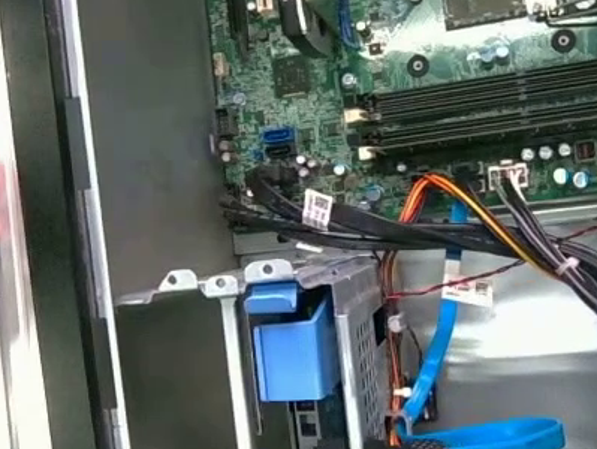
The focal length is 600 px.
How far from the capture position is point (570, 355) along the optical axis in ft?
1.038

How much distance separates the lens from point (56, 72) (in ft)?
0.683

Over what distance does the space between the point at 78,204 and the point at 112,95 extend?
50mm

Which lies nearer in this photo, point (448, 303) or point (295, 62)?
point (448, 303)

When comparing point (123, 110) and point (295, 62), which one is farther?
point (295, 62)

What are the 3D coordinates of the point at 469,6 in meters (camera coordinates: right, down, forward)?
(0.090, -0.115, 0.310)

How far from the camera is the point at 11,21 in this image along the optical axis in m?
0.209

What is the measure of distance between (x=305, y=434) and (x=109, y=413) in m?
0.069

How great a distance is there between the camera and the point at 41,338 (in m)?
0.210

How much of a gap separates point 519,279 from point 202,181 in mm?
183

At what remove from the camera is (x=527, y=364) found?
12.74 inches

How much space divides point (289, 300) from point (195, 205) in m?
0.136

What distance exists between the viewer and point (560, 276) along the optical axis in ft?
0.815

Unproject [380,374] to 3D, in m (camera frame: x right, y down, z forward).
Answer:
(0.036, 0.065, 0.254)

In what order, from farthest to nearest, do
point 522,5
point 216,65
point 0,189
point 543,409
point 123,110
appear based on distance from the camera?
point 0,189 → point 216,65 → point 543,409 → point 522,5 → point 123,110

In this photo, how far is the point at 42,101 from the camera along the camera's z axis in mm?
207

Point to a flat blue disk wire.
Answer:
(491, 442)

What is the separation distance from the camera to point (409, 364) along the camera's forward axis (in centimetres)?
29.4
